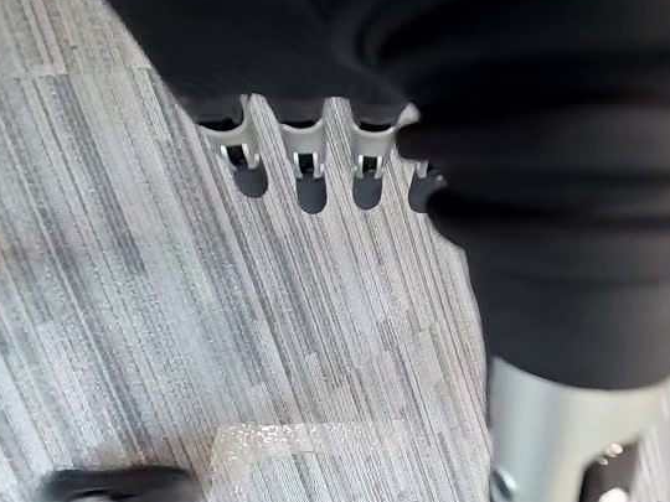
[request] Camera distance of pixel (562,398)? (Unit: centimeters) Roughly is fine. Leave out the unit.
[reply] 6
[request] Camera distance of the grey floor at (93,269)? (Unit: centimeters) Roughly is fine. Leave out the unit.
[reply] 51
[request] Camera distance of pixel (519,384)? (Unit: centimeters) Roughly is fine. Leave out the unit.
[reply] 6
